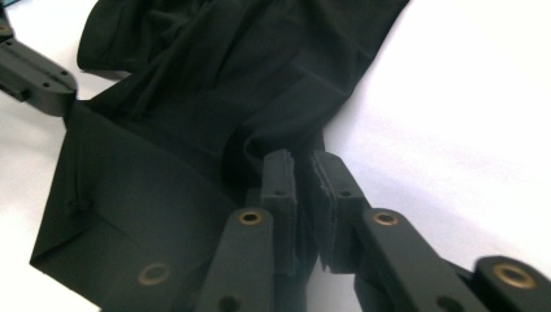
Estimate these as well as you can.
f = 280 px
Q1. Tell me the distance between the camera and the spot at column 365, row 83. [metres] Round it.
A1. 0.19 m

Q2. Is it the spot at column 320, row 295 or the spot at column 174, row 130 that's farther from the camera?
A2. the spot at column 174, row 130

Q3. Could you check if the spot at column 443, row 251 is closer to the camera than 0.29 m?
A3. yes

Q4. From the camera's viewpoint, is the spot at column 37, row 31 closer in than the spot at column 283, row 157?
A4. no

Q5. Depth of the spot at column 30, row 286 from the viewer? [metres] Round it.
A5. 0.14 m

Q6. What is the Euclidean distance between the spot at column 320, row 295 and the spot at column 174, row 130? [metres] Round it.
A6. 0.12 m

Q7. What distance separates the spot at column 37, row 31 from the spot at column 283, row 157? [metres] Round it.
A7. 0.32 m

